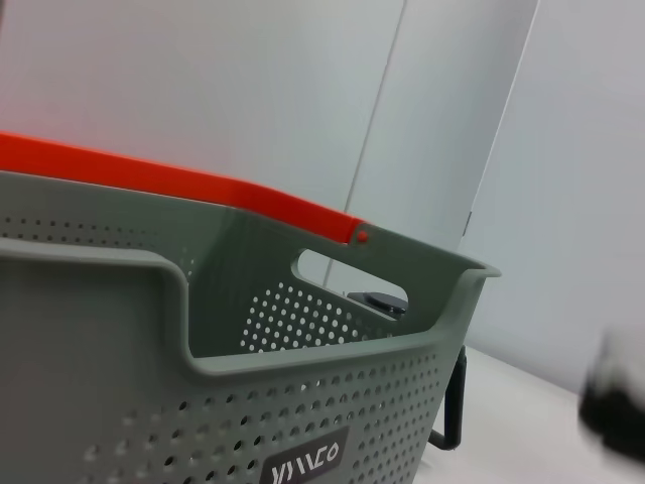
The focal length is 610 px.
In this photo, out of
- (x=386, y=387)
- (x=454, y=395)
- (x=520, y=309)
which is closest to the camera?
(x=386, y=387)

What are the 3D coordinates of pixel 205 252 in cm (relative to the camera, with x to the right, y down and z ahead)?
(-9.3, 0.5, 51.8)

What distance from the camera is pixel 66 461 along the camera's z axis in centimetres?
18.1

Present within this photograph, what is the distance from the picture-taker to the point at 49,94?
0.406 meters

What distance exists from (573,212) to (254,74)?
0.608 m

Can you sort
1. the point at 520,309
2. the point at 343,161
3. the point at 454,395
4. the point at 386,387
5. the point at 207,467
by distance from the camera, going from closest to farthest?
the point at 207,467
the point at 386,387
the point at 454,395
the point at 343,161
the point at 520,309

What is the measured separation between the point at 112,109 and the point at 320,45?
22.8 centimetres

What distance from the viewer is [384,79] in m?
0.683

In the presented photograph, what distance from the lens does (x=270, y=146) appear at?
57.8 centimetres

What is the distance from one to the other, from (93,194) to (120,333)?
11.02 inches

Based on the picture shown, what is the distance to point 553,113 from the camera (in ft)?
3.102

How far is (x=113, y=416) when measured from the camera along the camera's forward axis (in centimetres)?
18.7

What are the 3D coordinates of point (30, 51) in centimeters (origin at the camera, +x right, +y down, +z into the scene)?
(-17.8, -12.2, 38.8)

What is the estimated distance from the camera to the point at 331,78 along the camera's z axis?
61.4 cm

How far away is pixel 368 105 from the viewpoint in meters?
0.679

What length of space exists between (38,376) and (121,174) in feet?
0.981

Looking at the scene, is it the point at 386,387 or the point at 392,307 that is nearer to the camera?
the point at 386,387

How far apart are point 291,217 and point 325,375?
0.879ft

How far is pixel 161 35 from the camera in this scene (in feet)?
1.485

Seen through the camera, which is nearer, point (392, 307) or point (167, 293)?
point (167, 293)

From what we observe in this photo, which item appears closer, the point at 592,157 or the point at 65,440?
the point at 65,440

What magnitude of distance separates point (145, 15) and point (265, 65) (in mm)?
126

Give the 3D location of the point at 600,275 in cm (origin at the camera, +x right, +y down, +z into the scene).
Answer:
(42.1, 4.4, 91.8)
